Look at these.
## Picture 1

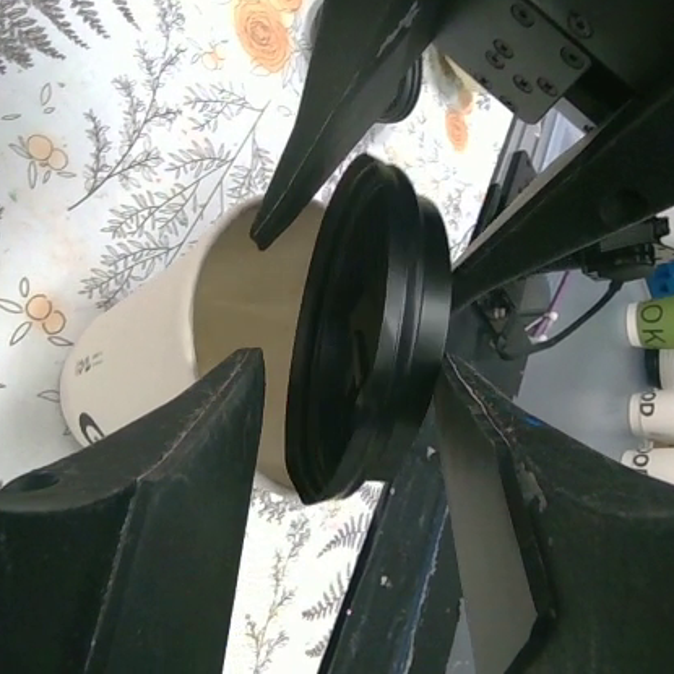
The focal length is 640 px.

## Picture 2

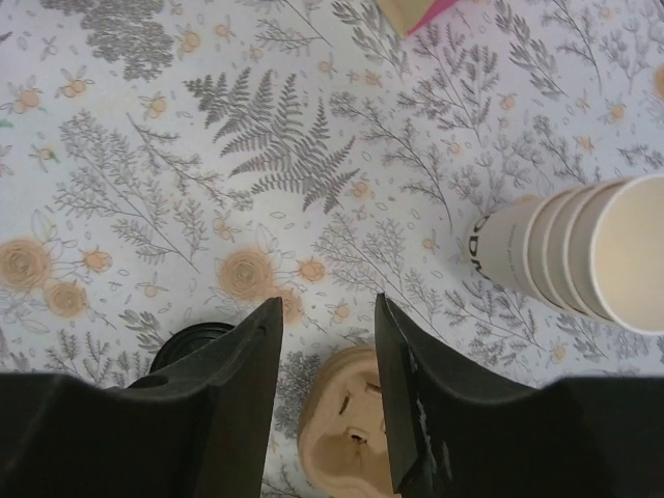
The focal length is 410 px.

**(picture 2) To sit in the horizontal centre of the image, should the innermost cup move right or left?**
Left

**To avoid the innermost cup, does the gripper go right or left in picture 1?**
Right

